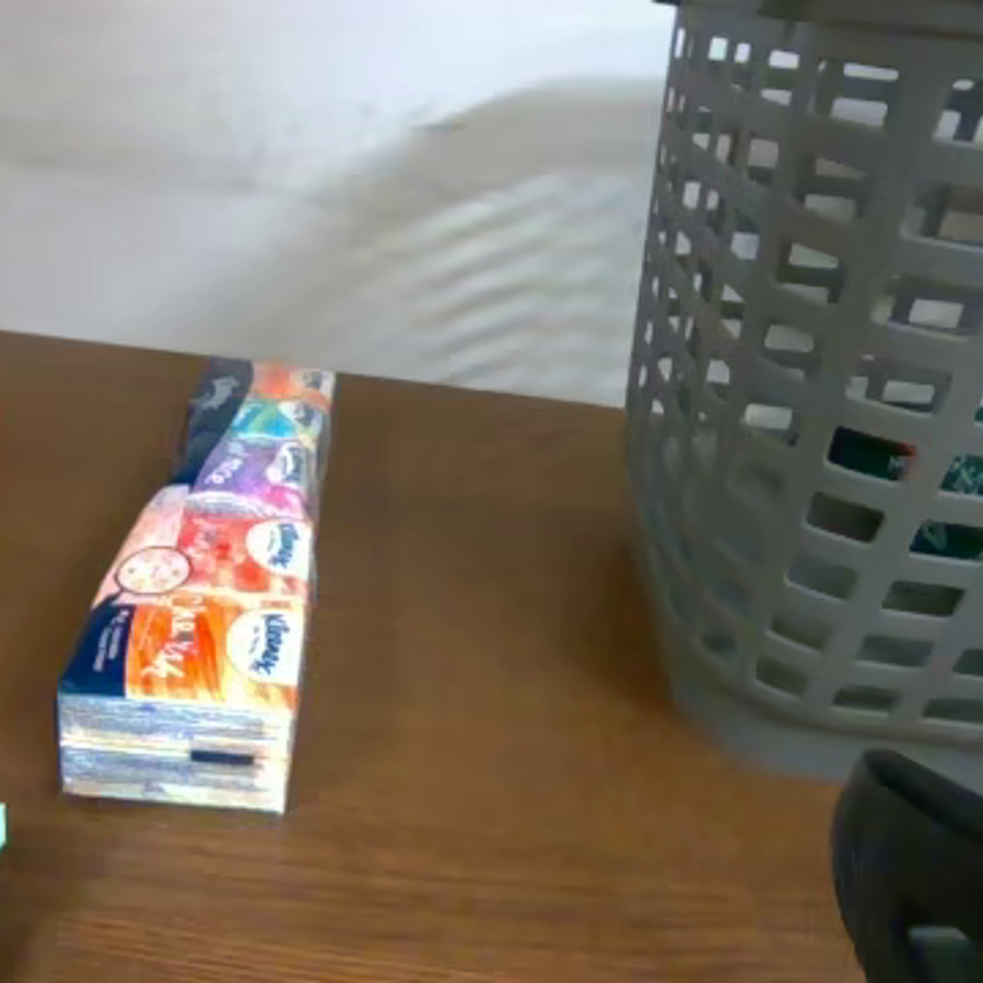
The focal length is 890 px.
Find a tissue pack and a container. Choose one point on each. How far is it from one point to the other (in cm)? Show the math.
Tissue pack: at (219, 615), depth ≈ 30.0 cm
Container: at (954, 465), depth ≈ 25.3 cm
Gap across the image ≈ 22.6 cm
Depth gap = 30.0 - 25.3 = 4.7 cm
Distance = √(gap across the image² + depth gap²) = √(22.6² + 4.7²) = 23.1 cm
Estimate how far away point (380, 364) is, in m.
0.619
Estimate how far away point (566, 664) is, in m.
0.380
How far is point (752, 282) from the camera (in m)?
0.262
